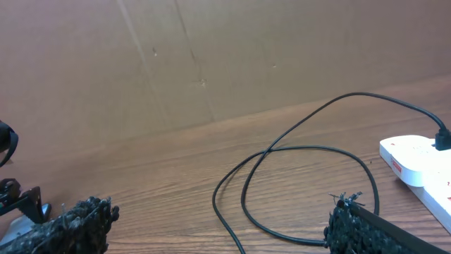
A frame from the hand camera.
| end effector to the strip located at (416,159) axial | 6.3 inches |
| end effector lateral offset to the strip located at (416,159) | right: 9.0 inches |
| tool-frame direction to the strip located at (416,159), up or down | down |
